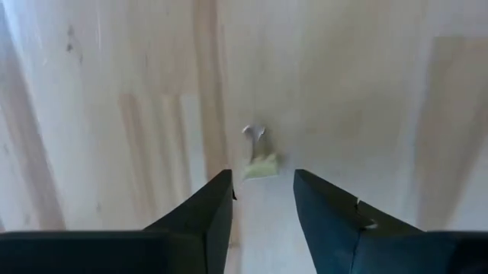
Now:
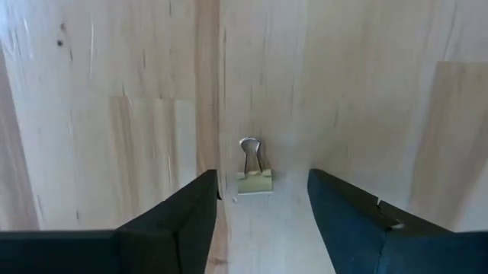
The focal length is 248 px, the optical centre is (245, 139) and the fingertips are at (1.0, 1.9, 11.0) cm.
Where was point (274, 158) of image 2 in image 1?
[276, 143]
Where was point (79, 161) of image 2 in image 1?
[96, 157]
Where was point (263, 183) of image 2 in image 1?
[268, 168]
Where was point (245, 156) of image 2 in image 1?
[250, 143]
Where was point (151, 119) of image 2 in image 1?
[159, 114]
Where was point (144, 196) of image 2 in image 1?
[158, 188]
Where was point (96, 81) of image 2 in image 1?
[105, 80]
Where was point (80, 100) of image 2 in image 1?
[92, 100]
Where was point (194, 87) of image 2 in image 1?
[197, 80]
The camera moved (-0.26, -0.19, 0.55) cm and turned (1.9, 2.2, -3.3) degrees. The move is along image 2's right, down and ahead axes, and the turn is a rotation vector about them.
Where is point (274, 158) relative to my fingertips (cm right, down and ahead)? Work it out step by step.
Same point in image 1: (276, 143)
Lens distortion: small
With the camera's turn undone = (276, 143) rotated by (-1.9, -2.2, 3.3) degrees = (266, 153)
Disparity in x = 266 - 274 = -8 px, too small to triangulate
Estimated depth: about 11.3 cm
Right of the camera = (x - centre x) * depth / focal length = (274 - 245) * 11.3 / 248 = 1.3 cm
Down from the camera = (y - centre y) * depth / focal length = (158 - 139) * 11.3 / 248 = 0.9 cm
Offset = (right, down, depth) - fingertips = (1.3, 0.9, 11.3) - (1.0, 1.9, 11.0) = (0.3, -1.0, 0.3) cm
Between the fingers? maybe
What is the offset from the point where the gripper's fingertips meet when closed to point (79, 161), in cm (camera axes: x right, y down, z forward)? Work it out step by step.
Same point in image 1: (96, 157)
Lens distortion: small
With the camera's turn undone = (96, 157) rotated by (-1.9, -2.2, 3.3) degrees = (81, 157)
Disparity in y = 157 - 161 = -4 px, too small to triangulate
Estimated depth: about 12.4 cm
Right of the camera = (x - centre x) * depth / focal length = (79 - 245) * 12.4 / 248 = -8.3 cm
Down from the camera = (y - centre y) * depth / focal length = (161 - 139) * 12.4 / 248 = 1.1 cm
Offset = (right, down, depth) - fingertips = (-8.3, 1.1, 12.4) - (1.0, 1.9, 11.0) = (-9.3, -0.8, 1.4) cm
Between the fingers? no
